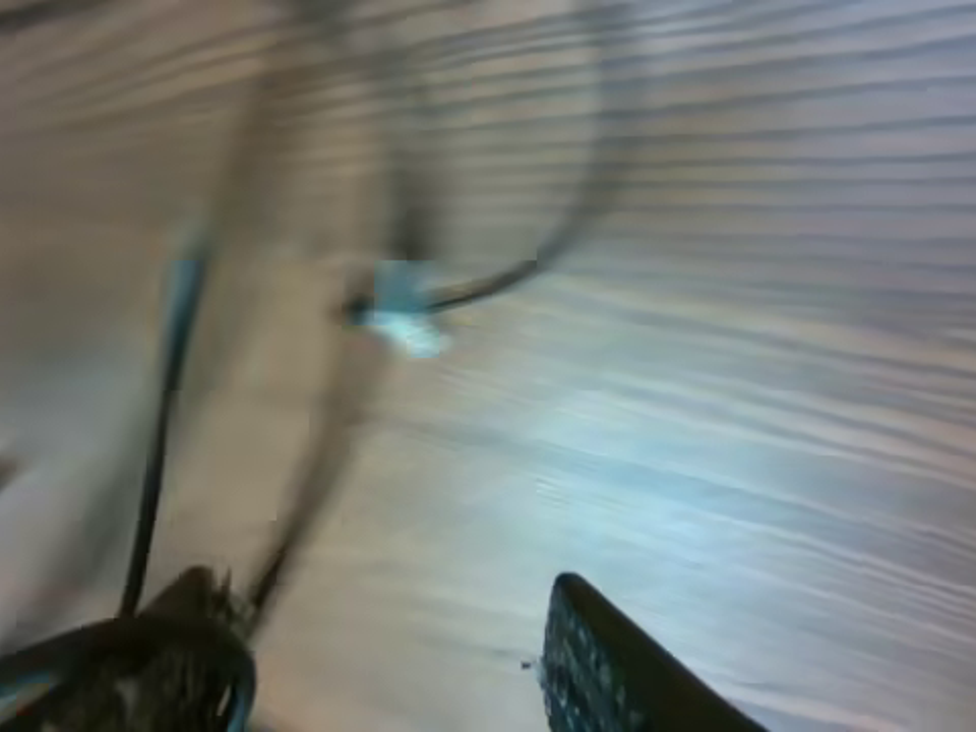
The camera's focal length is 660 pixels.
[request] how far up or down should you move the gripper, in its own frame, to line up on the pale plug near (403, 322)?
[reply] down 1.2 in
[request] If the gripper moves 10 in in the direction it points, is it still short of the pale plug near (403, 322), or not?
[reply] no
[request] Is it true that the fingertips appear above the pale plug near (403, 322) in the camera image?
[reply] no
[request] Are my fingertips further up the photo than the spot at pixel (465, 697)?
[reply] yes
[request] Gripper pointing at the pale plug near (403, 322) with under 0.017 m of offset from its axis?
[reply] no
